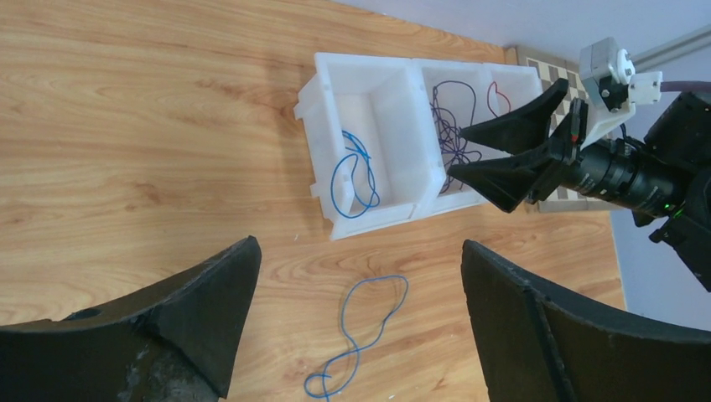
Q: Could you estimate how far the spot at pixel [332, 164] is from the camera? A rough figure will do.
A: Around 35 cm
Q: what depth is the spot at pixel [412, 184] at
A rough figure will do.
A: Around 42 cm
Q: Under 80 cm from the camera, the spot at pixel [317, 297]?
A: Yes
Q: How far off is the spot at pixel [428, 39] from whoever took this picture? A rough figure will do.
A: Around 54 cm
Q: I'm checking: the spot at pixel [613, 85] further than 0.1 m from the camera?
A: Yes
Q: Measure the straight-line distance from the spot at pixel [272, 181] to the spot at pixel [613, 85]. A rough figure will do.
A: Around 32 cm
